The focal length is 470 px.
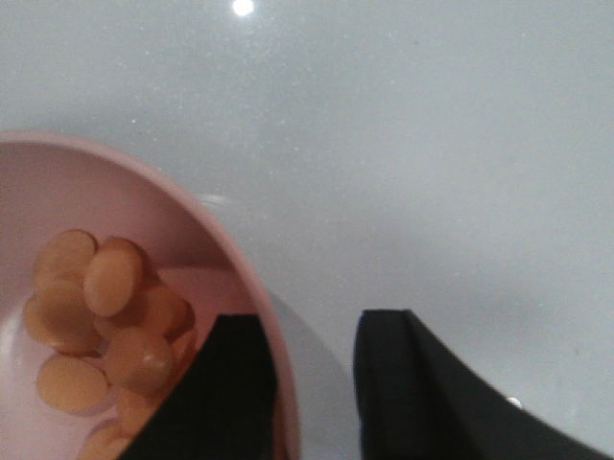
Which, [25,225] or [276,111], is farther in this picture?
[276,111]

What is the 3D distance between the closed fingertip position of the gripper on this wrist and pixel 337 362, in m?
0.046

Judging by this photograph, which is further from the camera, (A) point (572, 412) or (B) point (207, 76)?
(B) point (207, 76)

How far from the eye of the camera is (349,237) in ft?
0.533

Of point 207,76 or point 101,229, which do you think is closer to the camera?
point 101,229

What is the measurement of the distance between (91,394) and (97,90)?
0.109 meters

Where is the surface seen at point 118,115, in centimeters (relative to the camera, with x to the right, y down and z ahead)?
(-6.9, -3.9, 17.8)

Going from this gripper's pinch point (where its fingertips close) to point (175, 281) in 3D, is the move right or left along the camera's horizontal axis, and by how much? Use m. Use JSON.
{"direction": "left", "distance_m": 0.046}

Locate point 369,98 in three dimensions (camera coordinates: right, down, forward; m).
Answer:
(0.023, -0.043, 0.167)

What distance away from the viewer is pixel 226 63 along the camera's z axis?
17.5 centimetres

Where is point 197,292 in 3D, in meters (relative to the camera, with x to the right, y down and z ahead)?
(-0.035, 0.024, 0.155)

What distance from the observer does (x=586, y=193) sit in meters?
0.154

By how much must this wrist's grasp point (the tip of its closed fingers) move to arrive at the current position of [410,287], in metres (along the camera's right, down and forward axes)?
(0.032, -0.009, 0.042)

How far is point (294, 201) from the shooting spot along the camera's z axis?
0.545ft

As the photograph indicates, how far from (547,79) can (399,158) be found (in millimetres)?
55

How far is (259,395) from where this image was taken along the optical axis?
8.8 centimetres

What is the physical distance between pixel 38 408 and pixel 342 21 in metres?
0.170

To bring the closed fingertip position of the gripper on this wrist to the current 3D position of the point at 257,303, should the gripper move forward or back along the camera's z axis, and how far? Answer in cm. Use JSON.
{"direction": "forward", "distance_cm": 2.9}

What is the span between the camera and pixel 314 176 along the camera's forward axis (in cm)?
16.6

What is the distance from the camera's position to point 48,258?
0.150 m

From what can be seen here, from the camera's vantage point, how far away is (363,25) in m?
0.170

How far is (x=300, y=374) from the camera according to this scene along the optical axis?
0.525 ft

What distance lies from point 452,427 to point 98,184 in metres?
0.102

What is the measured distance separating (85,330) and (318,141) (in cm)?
9.9

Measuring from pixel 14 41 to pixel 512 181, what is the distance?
193mm
